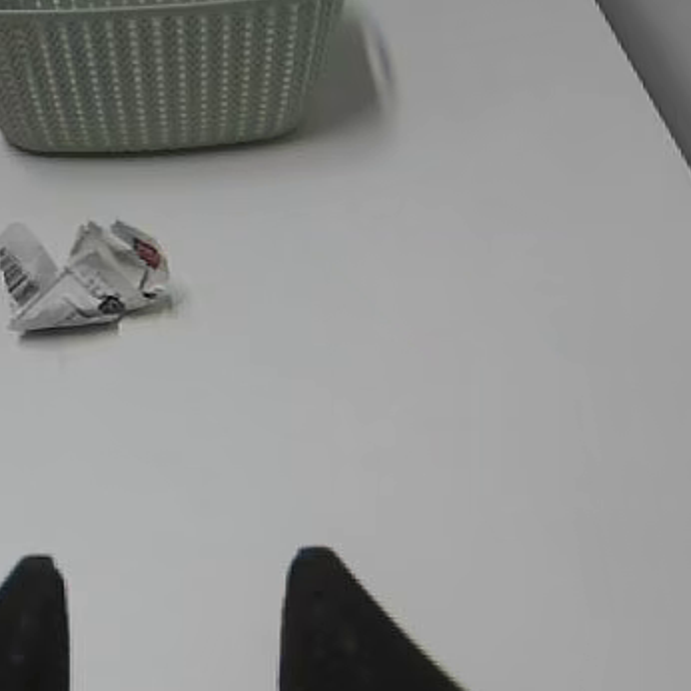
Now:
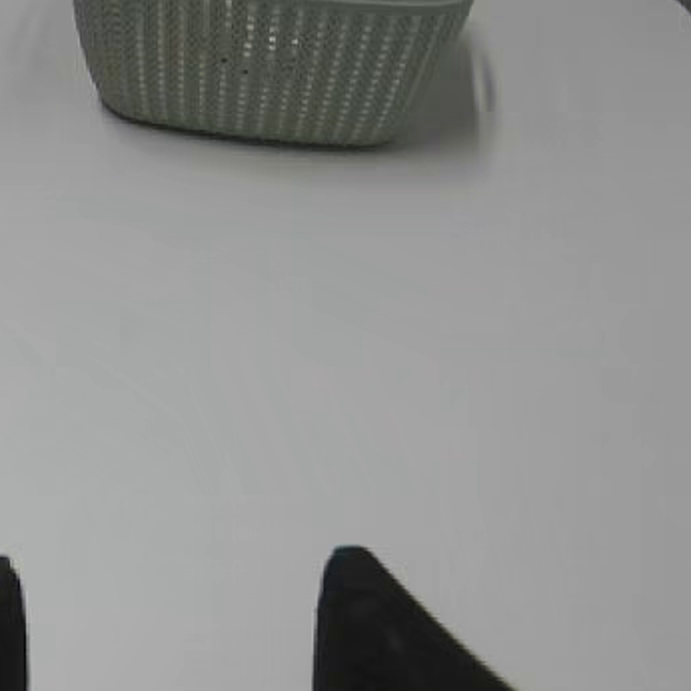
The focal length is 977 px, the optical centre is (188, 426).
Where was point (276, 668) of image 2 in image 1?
[260, 669]
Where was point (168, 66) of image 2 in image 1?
[63, 95]
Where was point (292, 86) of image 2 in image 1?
[187, 94]
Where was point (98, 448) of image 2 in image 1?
[53, 483]
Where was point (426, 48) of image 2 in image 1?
[310, 35]
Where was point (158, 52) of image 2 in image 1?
[50, 83]
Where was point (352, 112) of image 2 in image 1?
[252, 108]
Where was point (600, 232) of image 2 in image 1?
[513, 183]
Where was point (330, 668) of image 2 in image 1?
on the gripper
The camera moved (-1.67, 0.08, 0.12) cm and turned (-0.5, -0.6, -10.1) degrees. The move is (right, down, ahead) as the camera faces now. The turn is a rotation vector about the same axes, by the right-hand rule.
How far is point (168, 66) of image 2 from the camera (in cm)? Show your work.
Same point in image 1: (63, 95)
Lens distortion: small
Without the rotation = (63, 95) rotated by (0.5, 0.6, 10.1) degrees = (134, 70)
Shift in x = 134 - 168 = -34 px
Pixels from centre = 134 - 188 = -54 px
Depth = (focal length × move right - pixels from centre × move ahead) / shift = (977 × (-1.67) - (-54) × 0.12) / (-34) = (-1631.59 - (-6.48)) / (-34) = -1625.11 / (-34) = 47.8 cm
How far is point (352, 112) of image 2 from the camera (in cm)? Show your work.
Same point in image 1: (252, 108)
Lens distortion: small
Without the rotation = (252, 108) rotated by (0.5, 0.6, 10.1) degrees = (318, 115)
Shift in x = 318 - 352 = -34 px
Pixels from centre = 318 - 188 = 130 px
Depth = (focal length × move right - pixels from centre × move ahead) / shift = (977 × (-1.67) - 130 × 0.12) / (-34) = (-1631.59 - 15.6) / (-34) = -1647.19 / (-34) = 48.4 cm
